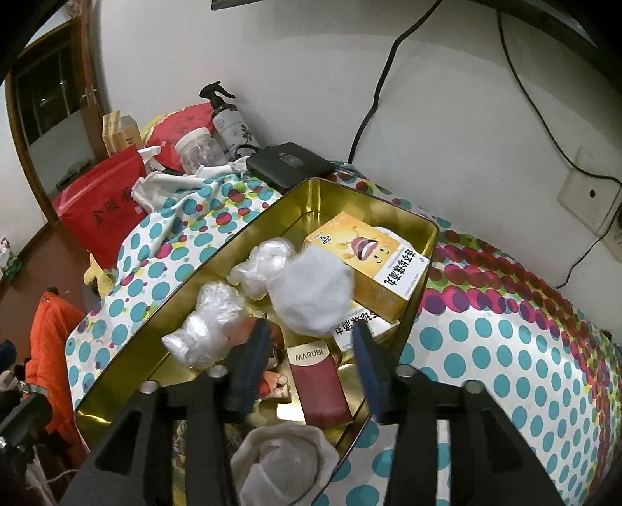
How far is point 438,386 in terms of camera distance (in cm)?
7.0

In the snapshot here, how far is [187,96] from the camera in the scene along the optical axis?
0.464 meters

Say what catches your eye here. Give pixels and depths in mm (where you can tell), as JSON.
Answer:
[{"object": "gold metal tin", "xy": [128, 350], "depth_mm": 127}, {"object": "small figurine", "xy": [272, 385], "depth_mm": 134}, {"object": "yellow medicine box", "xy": [369, 260], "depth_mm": 163}, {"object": "clear jar", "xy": [200, 150]}, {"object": "black spray bottle", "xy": [227, 117], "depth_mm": 359}, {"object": "white wad", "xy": [311, 288], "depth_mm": 143}]

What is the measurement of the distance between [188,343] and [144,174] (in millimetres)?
327

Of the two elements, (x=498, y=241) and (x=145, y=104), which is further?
(x=145, y=104)

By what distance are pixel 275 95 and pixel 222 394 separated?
43.9cm

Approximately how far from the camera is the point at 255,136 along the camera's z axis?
43.4 centimetres

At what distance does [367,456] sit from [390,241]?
0.541 feet

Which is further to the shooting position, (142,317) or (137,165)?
(137,165)

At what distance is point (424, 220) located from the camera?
8.58 inches

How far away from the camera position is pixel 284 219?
0.249m

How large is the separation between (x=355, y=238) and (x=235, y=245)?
0.100 metres

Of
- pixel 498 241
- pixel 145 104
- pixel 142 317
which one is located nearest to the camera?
pixel 142 317

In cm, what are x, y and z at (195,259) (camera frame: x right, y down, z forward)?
(-13.0, -0.5, 24.9)

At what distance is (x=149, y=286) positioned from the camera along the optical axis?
22.2 centimetres

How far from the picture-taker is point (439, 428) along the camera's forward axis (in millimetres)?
138

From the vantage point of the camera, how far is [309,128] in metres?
0.356

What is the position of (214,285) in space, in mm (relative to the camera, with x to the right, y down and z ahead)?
(-75, 17, 176)
